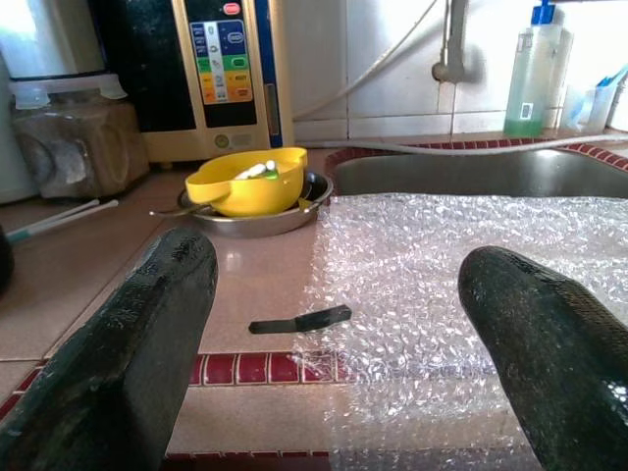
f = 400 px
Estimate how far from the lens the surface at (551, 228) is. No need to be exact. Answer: 12 in.
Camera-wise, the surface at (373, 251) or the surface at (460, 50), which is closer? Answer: The surface at (373, 251).
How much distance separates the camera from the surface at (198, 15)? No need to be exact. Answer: 19 in.
